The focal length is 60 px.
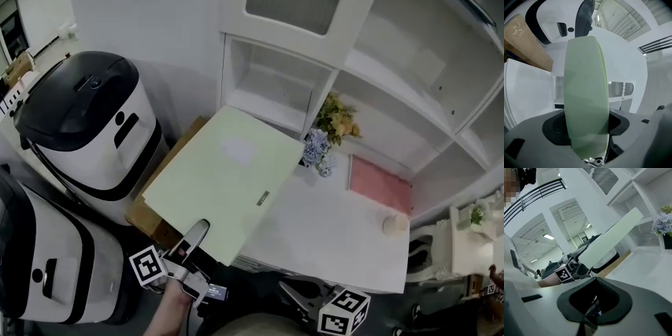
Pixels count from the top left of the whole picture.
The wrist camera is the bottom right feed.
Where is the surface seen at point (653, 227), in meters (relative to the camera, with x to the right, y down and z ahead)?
(0.342, -0.128, 0.207)

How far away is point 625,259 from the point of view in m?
0.485

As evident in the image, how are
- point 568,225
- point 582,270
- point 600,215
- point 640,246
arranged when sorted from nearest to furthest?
1. point 582,270
2. point 640,246
3. point 600,215
4. point 568,225

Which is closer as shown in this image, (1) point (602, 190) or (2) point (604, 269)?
(1) point (602, 190)

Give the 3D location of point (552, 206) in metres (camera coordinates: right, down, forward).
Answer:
(-0.990, -1.193, 1.358)

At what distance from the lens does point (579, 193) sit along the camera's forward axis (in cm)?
110.6

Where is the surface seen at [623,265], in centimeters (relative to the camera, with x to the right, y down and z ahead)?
(27.6, 11.1, 44.4)

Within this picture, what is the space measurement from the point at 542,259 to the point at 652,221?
17.845 feet

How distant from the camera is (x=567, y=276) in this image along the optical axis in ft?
0.742

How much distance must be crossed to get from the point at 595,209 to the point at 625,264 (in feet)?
3.413

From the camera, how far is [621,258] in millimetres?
659

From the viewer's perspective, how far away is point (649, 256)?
310 millimetres

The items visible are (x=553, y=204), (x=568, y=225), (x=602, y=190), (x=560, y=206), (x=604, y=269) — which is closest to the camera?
(x=602, y=190)

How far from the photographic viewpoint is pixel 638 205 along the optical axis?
1.187 feet

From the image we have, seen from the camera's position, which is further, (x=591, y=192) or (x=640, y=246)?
(x=591, y=192)

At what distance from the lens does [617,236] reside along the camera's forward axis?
0.671ft

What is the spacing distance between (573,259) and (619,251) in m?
1.008

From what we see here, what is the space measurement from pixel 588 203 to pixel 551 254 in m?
4.156

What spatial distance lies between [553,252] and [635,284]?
4695mm

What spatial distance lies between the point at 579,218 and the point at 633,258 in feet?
12.579

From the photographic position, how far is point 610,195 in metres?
0.332

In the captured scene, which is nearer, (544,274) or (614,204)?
(614,204)

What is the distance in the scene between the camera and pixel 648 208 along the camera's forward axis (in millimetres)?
191
